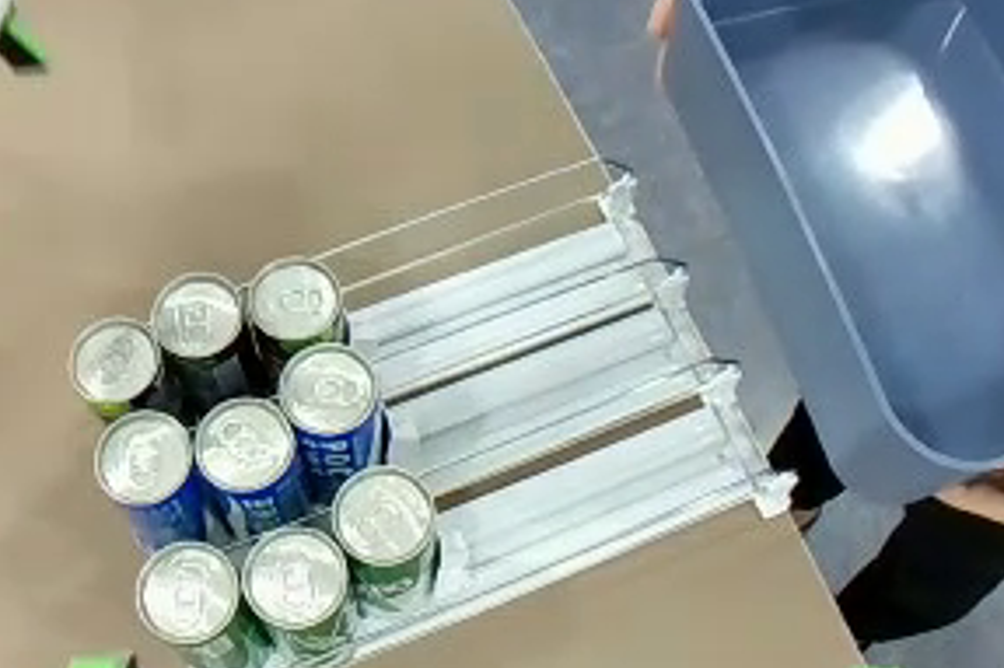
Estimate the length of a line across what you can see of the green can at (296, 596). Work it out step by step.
Real size ≈ 5.0 cm
Endpoints: (246, 596), (348, 596)
Size in pixels = 348 - 246 = 102 px
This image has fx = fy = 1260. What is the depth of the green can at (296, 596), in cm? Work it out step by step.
Depth = focal length · real size / size in pixels = 1260 · 5.0 / 102 = 61.8 cm
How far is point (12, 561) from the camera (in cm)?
75.0
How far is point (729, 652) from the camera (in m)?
0.73
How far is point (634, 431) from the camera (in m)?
0.79
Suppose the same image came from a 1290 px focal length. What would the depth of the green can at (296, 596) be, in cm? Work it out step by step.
Depth = focal length · real size / size in pixels = 1290 · 5.0 / 102 = 63.2 cm
